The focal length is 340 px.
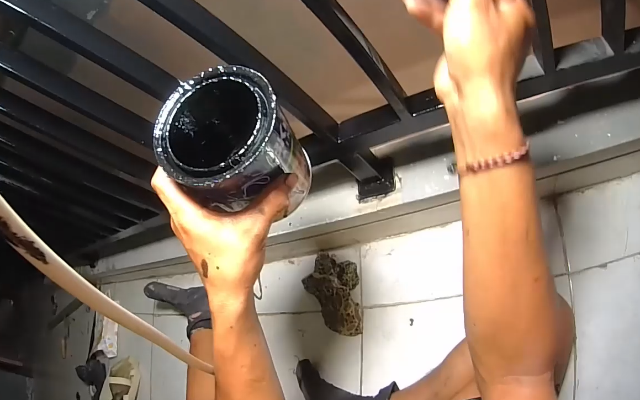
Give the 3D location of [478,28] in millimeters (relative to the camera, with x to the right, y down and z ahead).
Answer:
(93, -97, 161)

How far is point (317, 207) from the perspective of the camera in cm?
62.3

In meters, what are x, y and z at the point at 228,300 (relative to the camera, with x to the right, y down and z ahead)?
(-0.071, 0.079, 0.253)

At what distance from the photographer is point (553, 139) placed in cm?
40.8

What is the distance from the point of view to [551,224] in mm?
488

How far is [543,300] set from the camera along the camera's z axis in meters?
0.196

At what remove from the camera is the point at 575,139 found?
1.276 ft

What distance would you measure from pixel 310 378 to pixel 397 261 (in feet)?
0.943

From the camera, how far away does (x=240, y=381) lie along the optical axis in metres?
0.266

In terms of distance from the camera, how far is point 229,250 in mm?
248

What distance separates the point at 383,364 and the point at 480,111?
545 mm

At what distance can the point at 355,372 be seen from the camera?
0.605 metres

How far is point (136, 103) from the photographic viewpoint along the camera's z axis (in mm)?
373

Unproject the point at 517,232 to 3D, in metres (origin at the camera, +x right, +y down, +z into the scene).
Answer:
(0.125, 0.019, 0.189)

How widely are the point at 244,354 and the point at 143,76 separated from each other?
0.306 metres
